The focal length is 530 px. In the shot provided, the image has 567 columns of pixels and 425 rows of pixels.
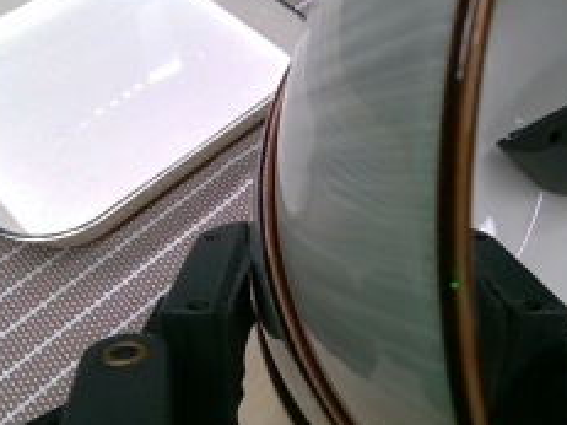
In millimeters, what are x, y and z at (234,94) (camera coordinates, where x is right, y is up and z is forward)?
(-21, 51, 236)

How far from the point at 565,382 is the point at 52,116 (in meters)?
0.220

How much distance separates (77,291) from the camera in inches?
7.41

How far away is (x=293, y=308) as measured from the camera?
2.68 inches

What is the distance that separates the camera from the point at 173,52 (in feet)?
0.823

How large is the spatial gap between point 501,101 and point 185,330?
112 millimetres

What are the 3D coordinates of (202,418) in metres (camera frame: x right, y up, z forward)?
(-0.012, -0.030, 0.075)

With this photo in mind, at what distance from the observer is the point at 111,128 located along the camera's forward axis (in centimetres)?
22.7

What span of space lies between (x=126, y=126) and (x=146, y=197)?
1.73 inches

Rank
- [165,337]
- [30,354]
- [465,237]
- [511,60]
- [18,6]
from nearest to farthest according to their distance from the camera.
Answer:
[465,237]
[165,337]
[511,60]
[30,354]
[18,6]

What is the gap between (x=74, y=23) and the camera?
0.861 ft

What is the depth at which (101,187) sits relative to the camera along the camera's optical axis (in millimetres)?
210

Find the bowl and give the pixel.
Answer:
(364, 131)

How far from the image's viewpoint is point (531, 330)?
0.235ft

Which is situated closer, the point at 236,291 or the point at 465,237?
the point at 465,237

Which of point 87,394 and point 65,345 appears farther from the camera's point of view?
point 65,345

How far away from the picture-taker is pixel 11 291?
7.43 inches

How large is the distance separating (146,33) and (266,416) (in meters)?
0.185
